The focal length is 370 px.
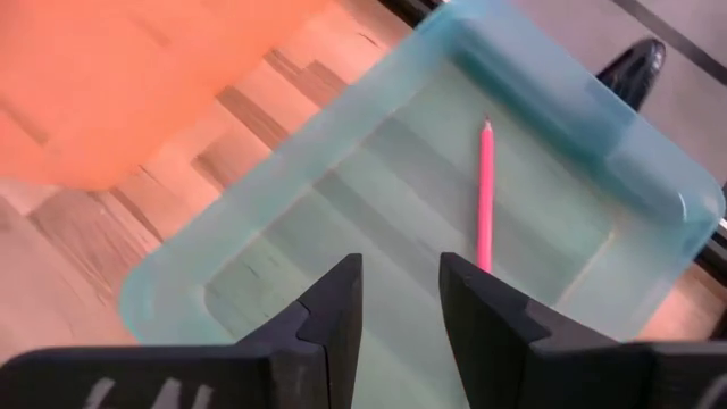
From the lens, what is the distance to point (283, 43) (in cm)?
26.9

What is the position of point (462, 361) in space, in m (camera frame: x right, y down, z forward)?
(0.022, 0.038, 0.088)

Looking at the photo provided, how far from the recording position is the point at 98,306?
0.710ft

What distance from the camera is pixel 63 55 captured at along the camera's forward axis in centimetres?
25.1

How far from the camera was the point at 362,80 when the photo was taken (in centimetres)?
19.5

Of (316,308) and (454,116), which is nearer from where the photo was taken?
(316,308)

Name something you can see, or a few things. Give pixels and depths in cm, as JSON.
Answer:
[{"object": "pink pencil", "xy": [484, 194], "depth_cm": 25.1}]

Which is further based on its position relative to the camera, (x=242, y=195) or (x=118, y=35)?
(x=118, y=35)

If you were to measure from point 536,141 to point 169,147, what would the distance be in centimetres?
25.5

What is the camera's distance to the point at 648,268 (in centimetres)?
25.2

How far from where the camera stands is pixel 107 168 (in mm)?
220

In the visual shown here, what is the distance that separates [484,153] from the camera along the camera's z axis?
25.8 centimetres

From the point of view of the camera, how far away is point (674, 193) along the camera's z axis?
0.219 meters

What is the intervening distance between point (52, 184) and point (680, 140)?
1.458 feet

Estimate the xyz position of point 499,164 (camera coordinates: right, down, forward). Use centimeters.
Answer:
(9.0, -2.9, 26.1)

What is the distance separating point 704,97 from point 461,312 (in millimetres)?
339

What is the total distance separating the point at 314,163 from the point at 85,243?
149mm
